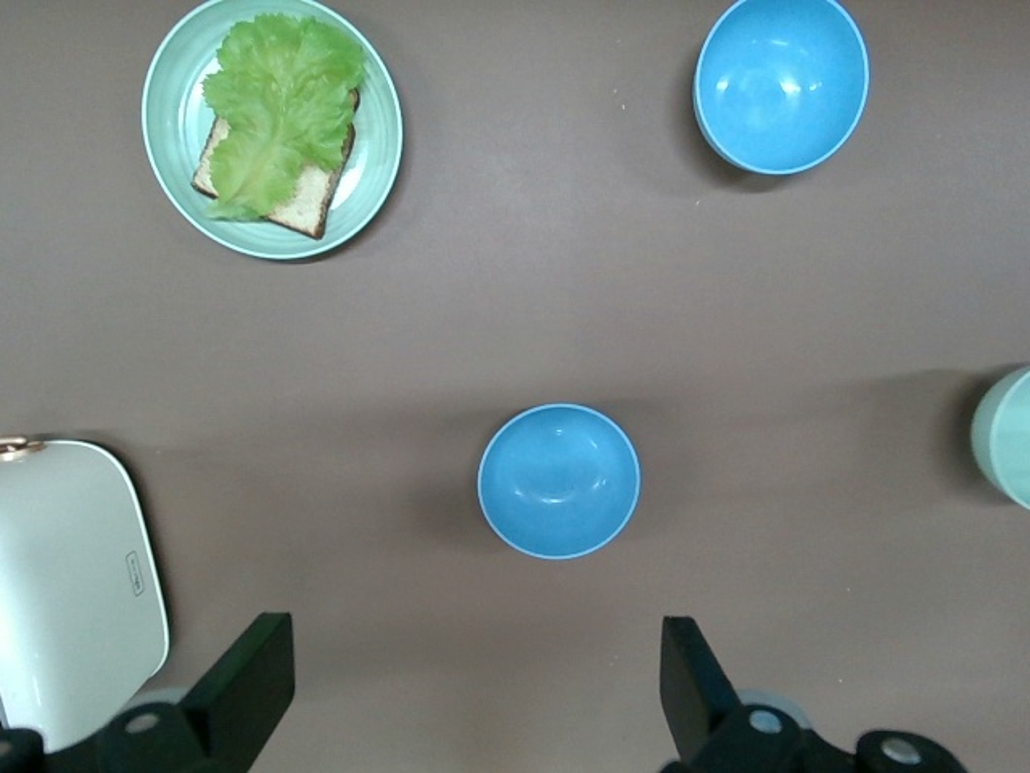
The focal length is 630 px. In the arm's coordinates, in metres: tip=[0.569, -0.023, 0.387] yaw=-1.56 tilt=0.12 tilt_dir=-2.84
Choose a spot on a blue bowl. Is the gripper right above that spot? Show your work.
Blue bowl: at (559, 480)
Going straight down, the gripper lands at: (492, 375)
Offset right in the image ≈ 0.057 m
Offset up in the image ≈ -0.096 m
Image right, in the arm's axes = (cos(yaw), sin(yaw)) = (cos(-1.56), sin(-1.56)) = (0.011, -1.000)
Image up, in the arm's axes = (-sin(yaw), cos(yaw)) = (1.000, 0.011)
Move = offset right * image right + offset up * image up = 0.057 * (0.011, -1.000) + (-0.096) * (1.000, 0.011) = (-0.095, -0.058) m
Target = tip + move = (0.569, -0.023) + (-0.095, -0.058) = (0.474, -0.081) m
Length of the move = sqrt((-0.095)^2 + (-0.058)^2) = 0.111 m
Lined up (within 0.02 m)? 0.111 >= 0.02, so no
